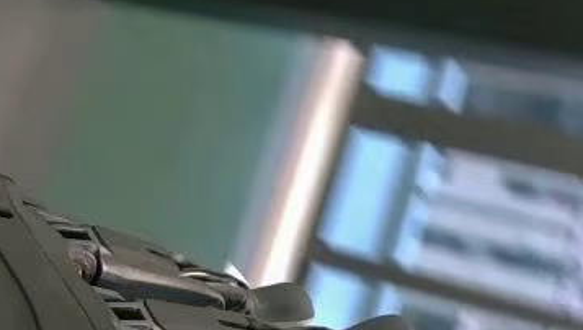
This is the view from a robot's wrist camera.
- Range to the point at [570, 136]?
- About 224.8 centimeters
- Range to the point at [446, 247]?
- About 230.0 centimeters
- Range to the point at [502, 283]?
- About 221.0 centimeters
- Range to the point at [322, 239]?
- About 242.4 centimeters
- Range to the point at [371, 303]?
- About 232.6 centimeters
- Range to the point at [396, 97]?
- About 246.6 centimeters
